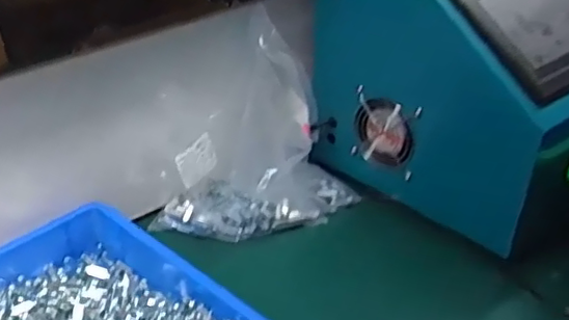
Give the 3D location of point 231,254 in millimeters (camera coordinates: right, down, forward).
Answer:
(-68, 114, 745)

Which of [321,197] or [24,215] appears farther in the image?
[321,197]

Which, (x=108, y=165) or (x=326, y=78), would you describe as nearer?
(x=108, y=165)

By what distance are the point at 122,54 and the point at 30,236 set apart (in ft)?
0.72

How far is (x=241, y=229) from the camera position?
73.7 centimetres

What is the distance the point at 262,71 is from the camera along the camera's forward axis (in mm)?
715

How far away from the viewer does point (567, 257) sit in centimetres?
69.2

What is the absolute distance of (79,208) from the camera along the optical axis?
66.8 cm

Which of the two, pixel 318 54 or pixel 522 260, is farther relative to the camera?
pixel 318 54

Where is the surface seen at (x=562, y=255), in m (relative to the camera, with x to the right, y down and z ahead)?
(0.279, 0.100, 0.693)

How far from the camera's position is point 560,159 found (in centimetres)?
68.3

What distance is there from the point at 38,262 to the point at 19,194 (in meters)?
0.08

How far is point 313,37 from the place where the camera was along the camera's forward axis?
0.80 metres

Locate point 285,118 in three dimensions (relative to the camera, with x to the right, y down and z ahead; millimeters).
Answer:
(-4, -47, 745)

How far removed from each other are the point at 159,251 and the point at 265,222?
146 mm

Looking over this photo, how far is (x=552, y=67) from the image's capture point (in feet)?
2.15

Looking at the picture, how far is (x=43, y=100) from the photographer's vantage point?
0.62 m

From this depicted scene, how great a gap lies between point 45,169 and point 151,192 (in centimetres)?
14.2

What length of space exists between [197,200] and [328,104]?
0.22 meters

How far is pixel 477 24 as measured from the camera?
25.77 inches

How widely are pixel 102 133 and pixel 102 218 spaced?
0.10 m

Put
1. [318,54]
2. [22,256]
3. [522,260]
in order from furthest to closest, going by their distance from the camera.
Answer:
[318,54]
[522,260]
[22,256]

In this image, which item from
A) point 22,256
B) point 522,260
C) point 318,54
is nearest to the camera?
point 22,256
